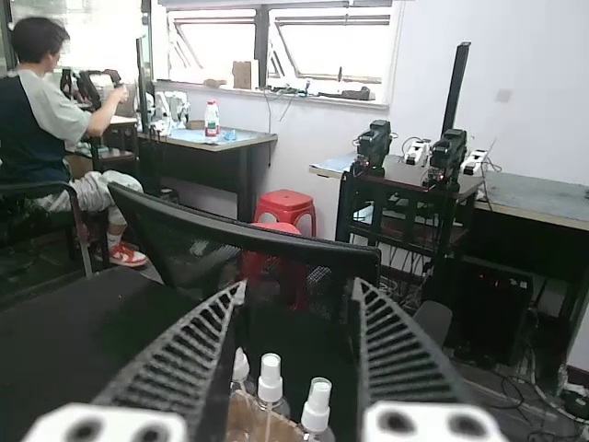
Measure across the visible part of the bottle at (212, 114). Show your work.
Actual size ~ 18.0 cm
Endpoints: (212, 99), (212, 135)
Apparent size = 135 - 99 = 36 px
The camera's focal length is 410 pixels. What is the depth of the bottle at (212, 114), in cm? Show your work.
Distance from the camera = focal length * actual size / apparent size = 410 * 18.0 / 36 = 205.0 cm
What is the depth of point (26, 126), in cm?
158.6
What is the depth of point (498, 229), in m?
1.574
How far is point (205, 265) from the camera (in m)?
0.630
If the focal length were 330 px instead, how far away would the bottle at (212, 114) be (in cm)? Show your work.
Distance from the camera = focal length * actual size / apparent size = 330 * 18.0 / 36 = 165.0 cm
